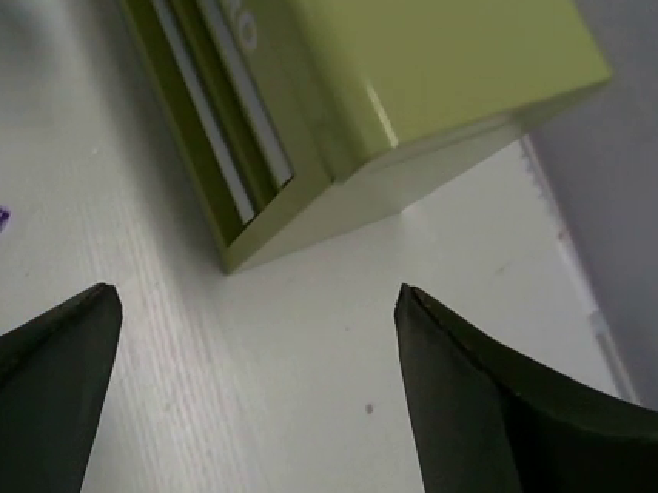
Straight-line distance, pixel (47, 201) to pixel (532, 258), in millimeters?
About 376 mm.
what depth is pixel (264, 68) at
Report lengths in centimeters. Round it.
About 27 cm.
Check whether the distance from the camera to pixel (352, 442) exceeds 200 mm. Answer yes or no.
Yes.
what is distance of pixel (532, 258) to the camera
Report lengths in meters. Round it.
About 0.51 m.
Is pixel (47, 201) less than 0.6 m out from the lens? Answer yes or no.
Yes.
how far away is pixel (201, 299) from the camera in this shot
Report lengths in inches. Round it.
About 15 in.
